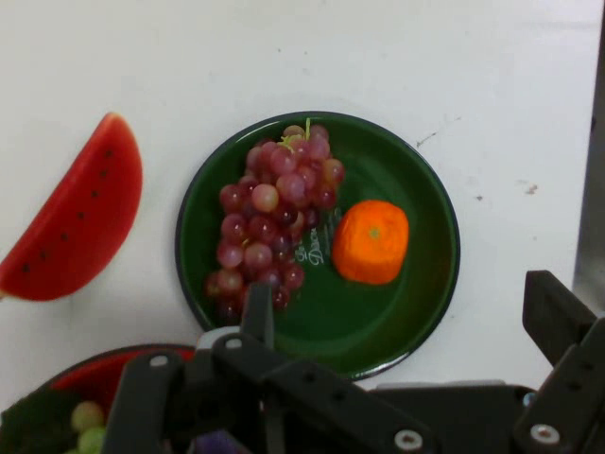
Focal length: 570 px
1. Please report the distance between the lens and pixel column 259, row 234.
About 416 mm
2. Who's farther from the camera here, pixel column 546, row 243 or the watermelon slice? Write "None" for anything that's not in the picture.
Pixel column 546, row 243
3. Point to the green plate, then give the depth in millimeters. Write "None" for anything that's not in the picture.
column 416, row 321, 440 mm
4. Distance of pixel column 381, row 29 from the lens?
About 560 mm
